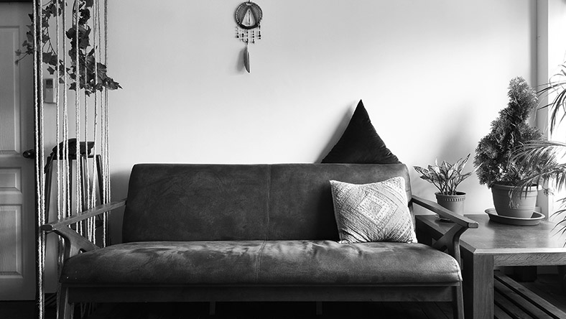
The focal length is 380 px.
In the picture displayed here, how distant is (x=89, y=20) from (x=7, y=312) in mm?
2004

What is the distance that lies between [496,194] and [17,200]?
320 cm

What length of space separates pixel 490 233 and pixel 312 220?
40.8 inches

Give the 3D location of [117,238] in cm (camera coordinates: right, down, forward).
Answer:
(-120, 57, 273)

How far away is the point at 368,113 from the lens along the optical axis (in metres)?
2.78

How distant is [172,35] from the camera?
272 cm

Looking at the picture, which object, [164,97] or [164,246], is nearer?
[164,246]

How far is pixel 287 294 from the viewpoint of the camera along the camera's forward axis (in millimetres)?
1875

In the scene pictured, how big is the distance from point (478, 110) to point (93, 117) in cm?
281

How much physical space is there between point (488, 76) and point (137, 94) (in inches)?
101

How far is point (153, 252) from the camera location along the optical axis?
195 centimetres

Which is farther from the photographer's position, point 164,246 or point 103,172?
point 103,172

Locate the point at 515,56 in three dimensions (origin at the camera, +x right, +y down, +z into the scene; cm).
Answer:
(172, -76, 280)

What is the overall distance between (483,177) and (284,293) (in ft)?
4.94

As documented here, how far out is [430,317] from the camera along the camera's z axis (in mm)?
2197

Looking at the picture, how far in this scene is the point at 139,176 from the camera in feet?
8.18

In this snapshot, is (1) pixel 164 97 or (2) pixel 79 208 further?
(1) pixel 164 97

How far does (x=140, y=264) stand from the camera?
1.86m

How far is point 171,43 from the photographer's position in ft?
8.92

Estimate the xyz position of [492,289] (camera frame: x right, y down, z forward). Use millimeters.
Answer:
(1029, 637, 1855)

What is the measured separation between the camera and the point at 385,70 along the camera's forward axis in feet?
9.11
